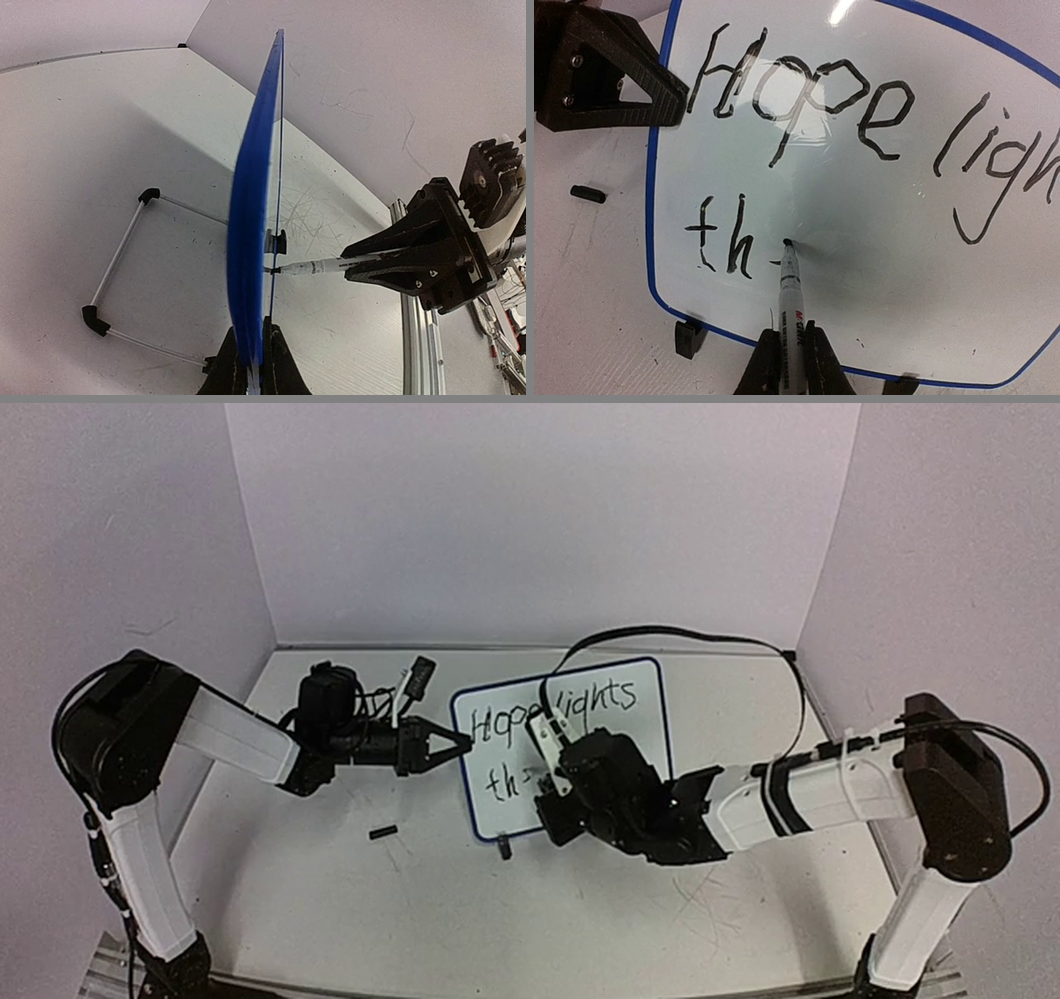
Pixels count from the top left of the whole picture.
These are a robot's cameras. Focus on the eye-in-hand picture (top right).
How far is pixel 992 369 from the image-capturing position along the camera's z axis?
0.156 m

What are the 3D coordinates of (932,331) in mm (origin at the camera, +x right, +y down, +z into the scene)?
(88, 83, 148)

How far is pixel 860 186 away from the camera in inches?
4.90

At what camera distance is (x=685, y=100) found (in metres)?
0.123

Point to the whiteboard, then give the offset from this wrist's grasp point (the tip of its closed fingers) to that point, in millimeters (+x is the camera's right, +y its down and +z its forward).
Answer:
(879, 197), offset (38, -51, 31)

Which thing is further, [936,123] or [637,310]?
[637,310]

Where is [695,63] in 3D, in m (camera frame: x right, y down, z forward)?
(-0.044, -0.062, 0.116)

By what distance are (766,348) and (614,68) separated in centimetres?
16.4

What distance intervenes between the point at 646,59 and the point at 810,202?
4.17 inches

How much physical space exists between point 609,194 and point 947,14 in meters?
0.306

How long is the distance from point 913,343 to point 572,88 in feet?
0.807

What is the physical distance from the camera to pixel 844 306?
5.86 inches

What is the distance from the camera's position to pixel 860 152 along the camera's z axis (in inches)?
4.69

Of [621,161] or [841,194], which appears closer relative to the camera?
[841,194]

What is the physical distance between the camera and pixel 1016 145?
0.341ft

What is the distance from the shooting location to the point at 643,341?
0.180 meters

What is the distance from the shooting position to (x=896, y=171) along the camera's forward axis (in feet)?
0.392

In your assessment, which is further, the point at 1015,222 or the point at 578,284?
the point at 578,284
